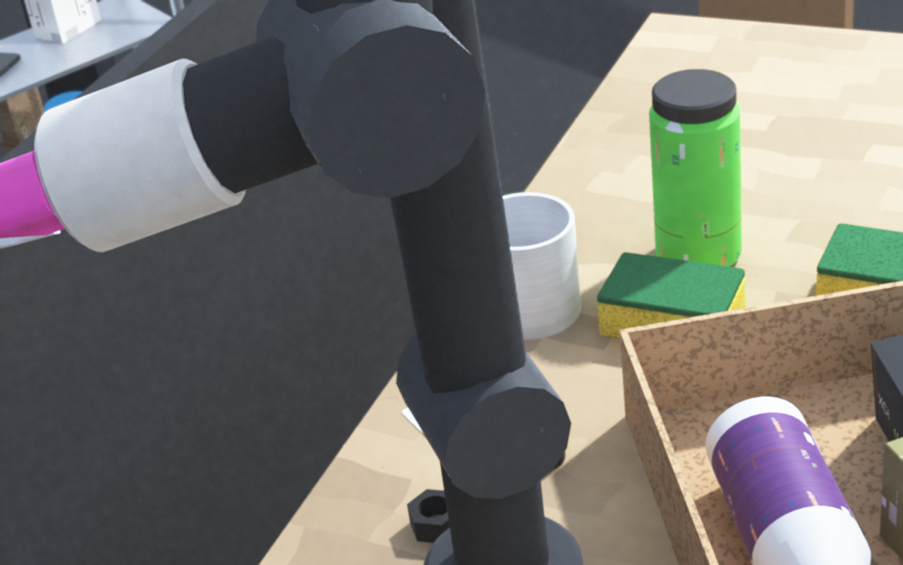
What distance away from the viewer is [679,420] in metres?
1.103

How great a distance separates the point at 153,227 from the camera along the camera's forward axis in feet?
2.225

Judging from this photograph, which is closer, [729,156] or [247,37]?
[729,156]

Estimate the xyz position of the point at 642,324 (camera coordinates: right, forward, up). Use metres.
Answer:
(0.140, 1.173, -0.031)

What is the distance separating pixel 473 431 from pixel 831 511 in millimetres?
226

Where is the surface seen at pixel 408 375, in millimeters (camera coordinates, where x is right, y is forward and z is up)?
(-24, 898, -52)

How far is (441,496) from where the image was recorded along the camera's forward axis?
104.5cm

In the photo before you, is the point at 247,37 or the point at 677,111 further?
the point at 247,37

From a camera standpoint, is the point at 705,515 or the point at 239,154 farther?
the point at 705,515

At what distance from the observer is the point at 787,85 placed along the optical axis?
148.1 centimetres

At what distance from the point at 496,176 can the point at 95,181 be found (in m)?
0.221

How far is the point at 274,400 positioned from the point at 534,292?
0.367 m

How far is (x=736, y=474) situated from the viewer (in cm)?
97.6

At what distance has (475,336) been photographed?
0.836 metres

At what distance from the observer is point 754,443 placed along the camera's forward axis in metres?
0.979

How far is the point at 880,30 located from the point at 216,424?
7.716 feet

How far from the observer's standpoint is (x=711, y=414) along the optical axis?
110.5 centimetres
